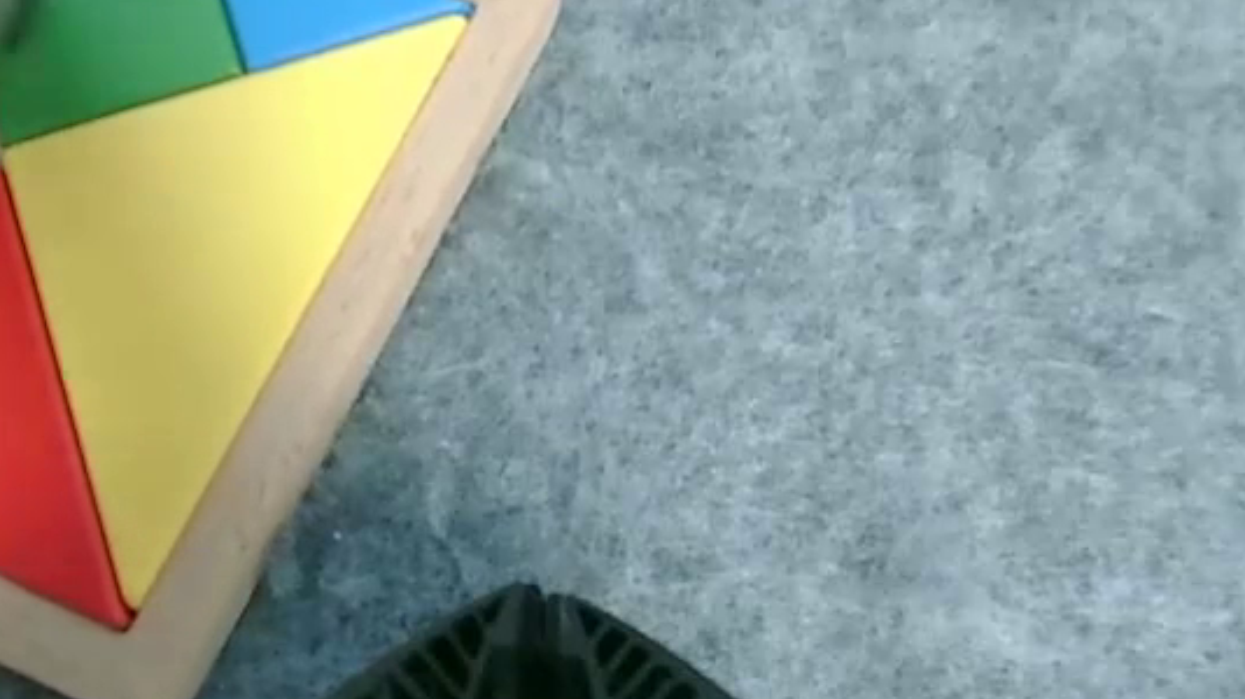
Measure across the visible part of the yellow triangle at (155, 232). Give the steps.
Physical span ≈ 4.7 cm
Edge pixels: (10, 151), (301, 314)
Apparent span = √((301 − 10)² + (314 − 151)²) = 334 px
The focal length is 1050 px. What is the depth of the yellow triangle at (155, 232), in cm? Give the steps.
Distance from the camera = focal length × physical span / apparent span = 1050 × 4.7 / 334 = 14.8 cm
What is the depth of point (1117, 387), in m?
0.154
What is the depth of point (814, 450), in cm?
15.0
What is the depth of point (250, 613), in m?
0.141
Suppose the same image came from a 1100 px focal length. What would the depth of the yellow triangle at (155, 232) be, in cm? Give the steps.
Distance from the camera = focal length × physical span / apparent span = 1100 × 4.7 / 334 = 15.5 cm
